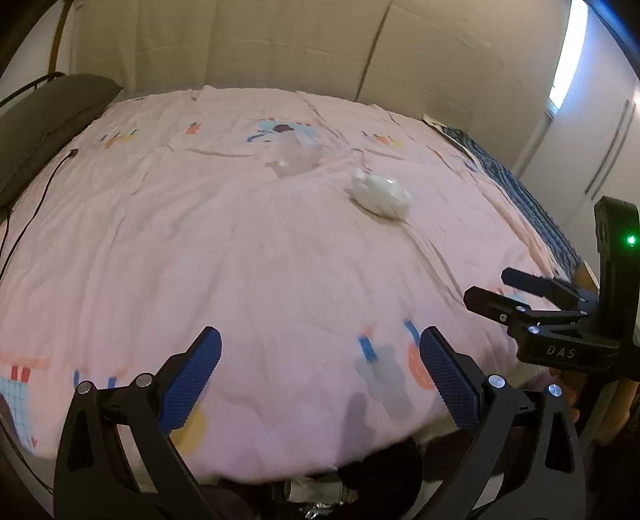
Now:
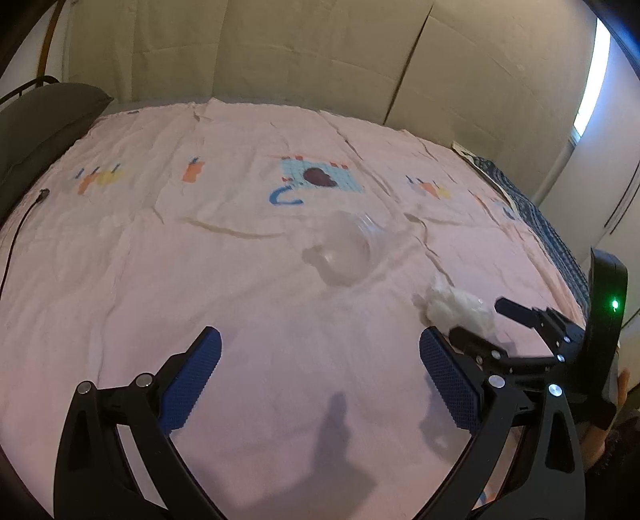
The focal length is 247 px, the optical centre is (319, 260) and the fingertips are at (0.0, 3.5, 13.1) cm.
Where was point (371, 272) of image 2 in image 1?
[311, 171]
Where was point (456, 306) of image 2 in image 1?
[370, 183]
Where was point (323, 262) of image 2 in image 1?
[278, 166]
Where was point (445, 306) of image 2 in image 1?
[363, 185]
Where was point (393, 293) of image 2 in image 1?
[326, 184]
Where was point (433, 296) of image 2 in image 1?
[355, 181]
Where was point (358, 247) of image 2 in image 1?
[305, 161]
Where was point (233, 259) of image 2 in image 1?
[218, 165]
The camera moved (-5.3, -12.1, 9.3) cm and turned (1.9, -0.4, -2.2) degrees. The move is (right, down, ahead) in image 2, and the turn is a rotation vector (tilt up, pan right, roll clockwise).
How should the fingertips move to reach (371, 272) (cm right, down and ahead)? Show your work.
In image 1: (311, 171)
Lens distortion: small
With the camera's turn undone = (311, 171) rotated by (-1.9, 0.4, 2.2) degrees = (316, 180)
Parallax in y = 180 - 272 = -92 px
Pixels from centre = 180 - 260 = -80 px
Depth = (focal length × move down - pixels from centre × move ahead) / parallax = (247 × (-12.1) - (-80) × 9.3) / (-92) = (-2988.7 - (-744)) / (-92) = -2244.7 / (-92) = 24.4 cm
Right of the camera = (x - centre x) × depth / focal length = (371 - 319) × 24.4 / 247 = 5.1 cm
Down from the camera = (y - centre y) × depth / focal length = (272 - 260) × 24.4 / 247 = 1.2 cm
Offset = (right, down, depth) - fingertips = (5.1, 1.2, 24.4) - (0.0, 3.5, 13.1) = (5.1, -2.3, 11.3) cm
Between the fingers? no
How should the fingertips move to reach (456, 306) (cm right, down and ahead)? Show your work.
In image 1: (370, 183)
Lens distortion: too large to triangulate
Estimated depth ≈ 18.9 cm
Right of the camera ≈ 12.0 cm
Down from the camera ≈ 3.9 cm
Offset = (right, down, depth) - fingertips = (12.0, 3.9, 18.9) - (0.0, 3.5, 13.1) = (12.0, 0.4, 5.8) cm
Between the fingers? no
